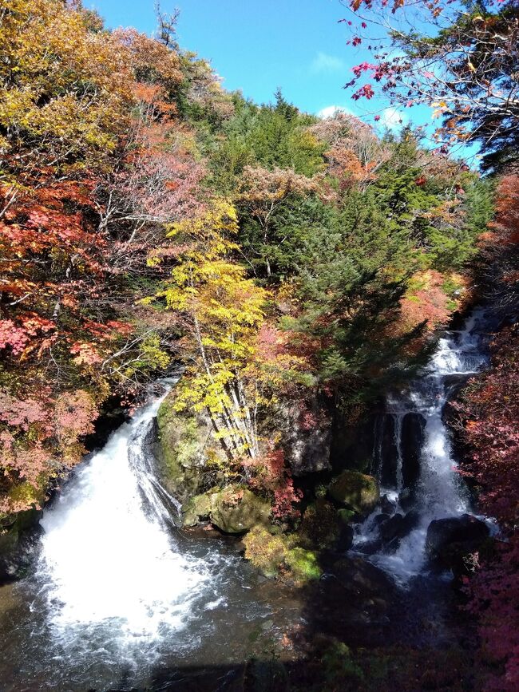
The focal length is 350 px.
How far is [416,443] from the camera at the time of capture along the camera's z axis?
14188 millimetres

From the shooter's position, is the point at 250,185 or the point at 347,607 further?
the point at 250,185

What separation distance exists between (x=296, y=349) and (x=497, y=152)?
8355 millimetres

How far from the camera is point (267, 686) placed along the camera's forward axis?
6738 millimetres

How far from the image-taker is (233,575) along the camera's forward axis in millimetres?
10594

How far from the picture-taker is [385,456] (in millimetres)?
14383

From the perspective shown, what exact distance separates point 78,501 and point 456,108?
14.4m

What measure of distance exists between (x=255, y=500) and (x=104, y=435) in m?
6.64

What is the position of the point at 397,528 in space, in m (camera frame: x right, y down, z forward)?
(4.71, 6.25, 12.05)

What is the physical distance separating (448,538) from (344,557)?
3194 mm

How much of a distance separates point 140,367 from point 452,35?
1381cm

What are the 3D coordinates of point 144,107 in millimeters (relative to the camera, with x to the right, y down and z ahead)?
(-7409, -15330, 22625)

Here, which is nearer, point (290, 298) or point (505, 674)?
point (505, 674)

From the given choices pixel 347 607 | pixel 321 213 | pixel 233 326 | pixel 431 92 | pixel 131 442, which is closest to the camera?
pixel 431 92

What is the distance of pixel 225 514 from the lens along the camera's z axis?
11969 millimetres

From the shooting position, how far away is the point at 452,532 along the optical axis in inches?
423

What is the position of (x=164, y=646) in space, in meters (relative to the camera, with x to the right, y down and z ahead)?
(-2.25, 7.08, 8.31)

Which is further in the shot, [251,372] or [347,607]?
[251,372]

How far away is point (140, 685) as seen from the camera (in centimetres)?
738

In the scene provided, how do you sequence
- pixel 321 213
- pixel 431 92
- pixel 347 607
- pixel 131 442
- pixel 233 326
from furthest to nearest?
pixel 321 213, pixel 131 442, pixel 233 326, pixel 347 607, pixel 431 92

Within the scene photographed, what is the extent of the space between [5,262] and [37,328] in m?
2.55

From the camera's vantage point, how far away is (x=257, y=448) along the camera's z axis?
42.9ft

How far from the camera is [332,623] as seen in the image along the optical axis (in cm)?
879
